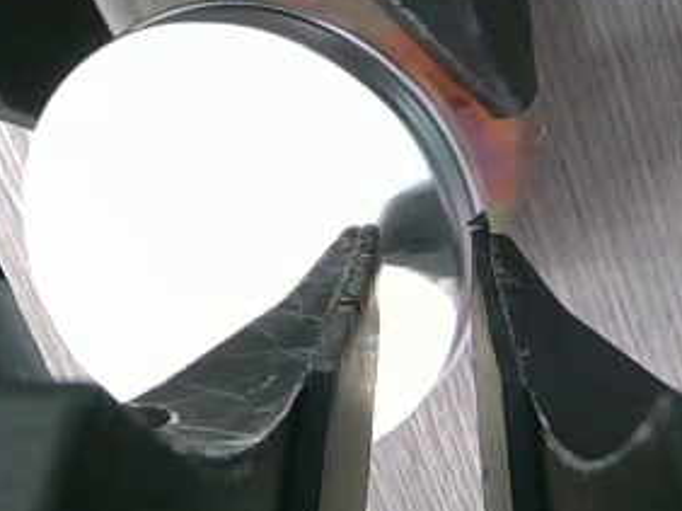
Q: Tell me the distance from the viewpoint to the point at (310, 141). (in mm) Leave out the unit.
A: 154
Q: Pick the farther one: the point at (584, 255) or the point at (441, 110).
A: point at (584, 255)
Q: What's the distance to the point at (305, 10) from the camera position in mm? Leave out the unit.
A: 156
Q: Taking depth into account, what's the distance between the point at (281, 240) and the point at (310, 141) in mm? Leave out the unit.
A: 19
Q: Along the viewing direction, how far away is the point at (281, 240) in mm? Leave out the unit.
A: 163
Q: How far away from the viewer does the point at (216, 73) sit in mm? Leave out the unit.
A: 156
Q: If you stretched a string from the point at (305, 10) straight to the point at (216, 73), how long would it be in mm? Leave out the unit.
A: 18
